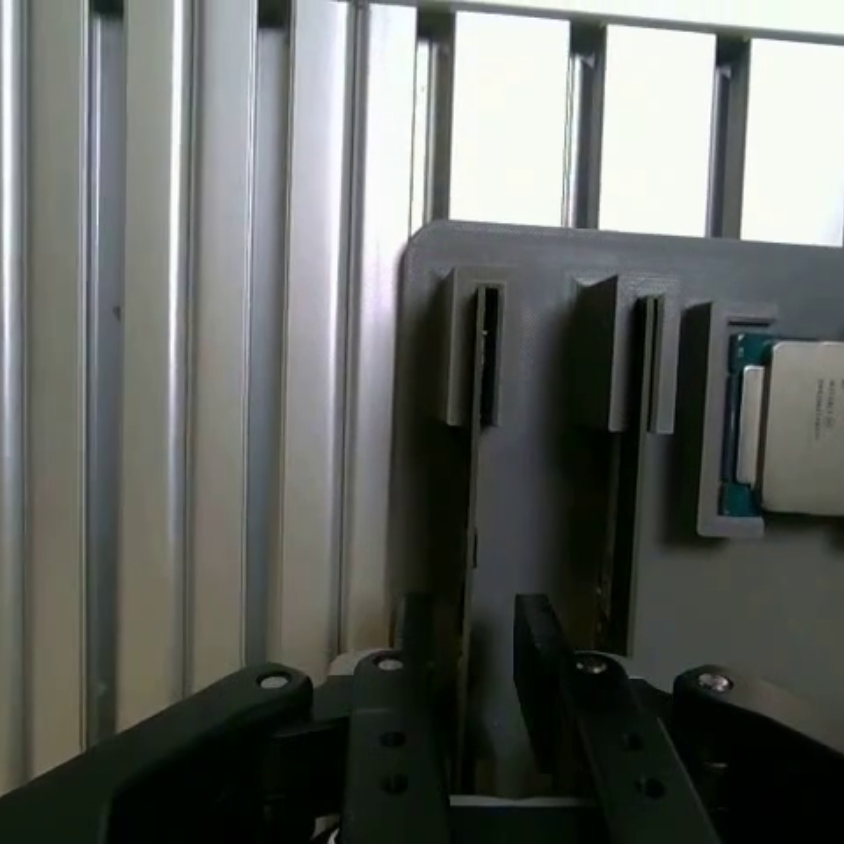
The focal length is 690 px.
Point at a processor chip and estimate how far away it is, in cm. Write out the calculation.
Pixel: (834, 449)
Opposite edges: (831, 513), (842, 343)
Size in the image = sqrt((842 - 831)^2 + (513 - 343)^2) = 170 px
Real size: about 4.2 cm
Distance from the camera = focal length * real size / size in the image = 690 * 4.2 / 170 = 17.0 cm
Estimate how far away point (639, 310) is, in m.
0.15
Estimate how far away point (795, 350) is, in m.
0.17
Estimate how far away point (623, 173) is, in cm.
18.2
